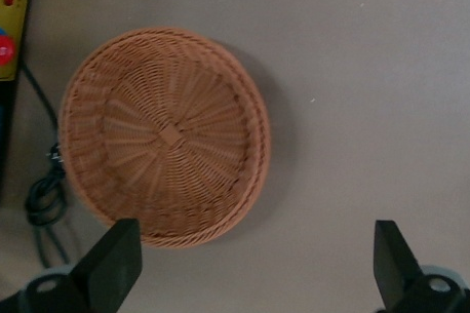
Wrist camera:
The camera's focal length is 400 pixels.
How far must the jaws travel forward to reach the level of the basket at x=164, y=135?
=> approx. 39.0 cm
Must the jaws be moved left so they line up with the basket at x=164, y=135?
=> yep
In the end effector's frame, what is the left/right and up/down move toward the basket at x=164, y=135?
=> left: 16.1 cm, then down: 6.5 cm
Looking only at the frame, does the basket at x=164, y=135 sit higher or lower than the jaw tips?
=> higher
